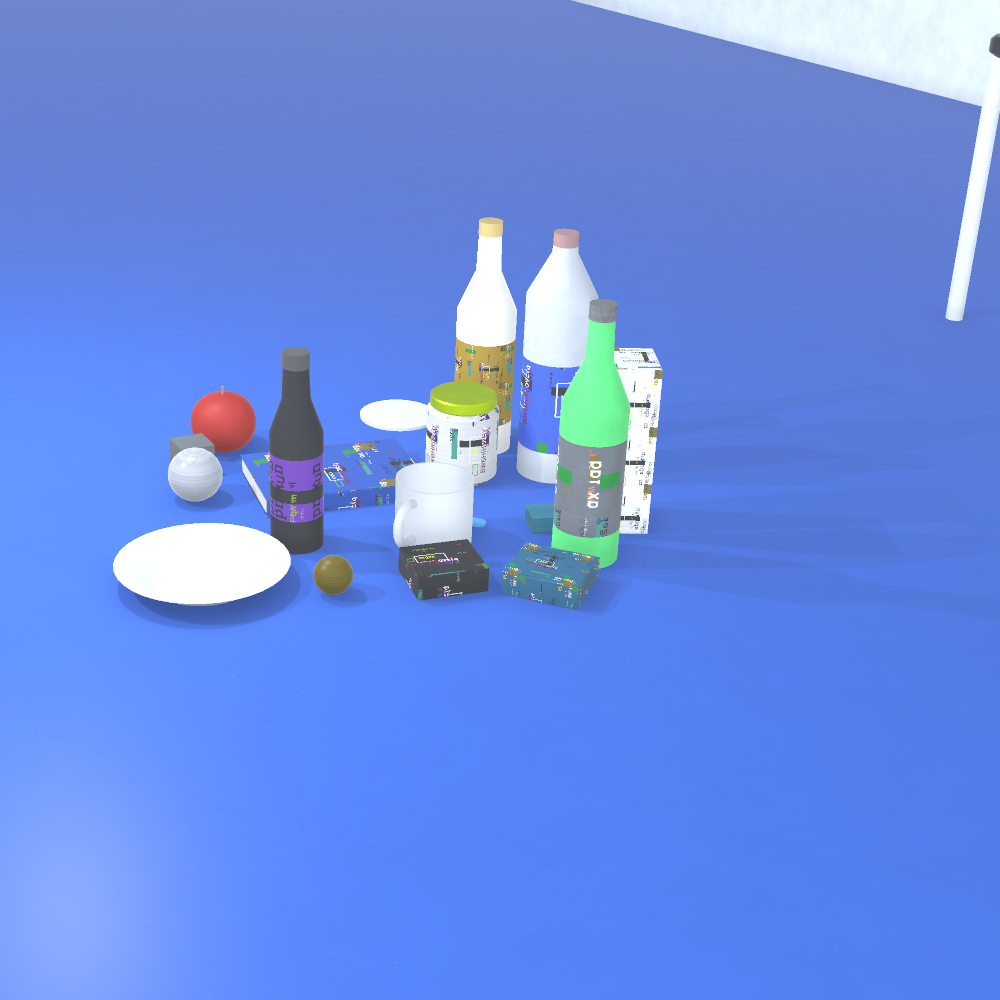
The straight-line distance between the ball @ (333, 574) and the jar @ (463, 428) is thirty-three centimetres.
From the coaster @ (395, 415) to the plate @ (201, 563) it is forty-nine centimetres.
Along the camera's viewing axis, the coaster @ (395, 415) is two hundred nineteen centimetres out.
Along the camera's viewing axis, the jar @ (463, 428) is one hundred ninety-six centimetres out.
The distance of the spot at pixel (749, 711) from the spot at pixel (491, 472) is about fifty-seven centimetres.
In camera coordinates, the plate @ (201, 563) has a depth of one hundred seventy-seven centimetres.
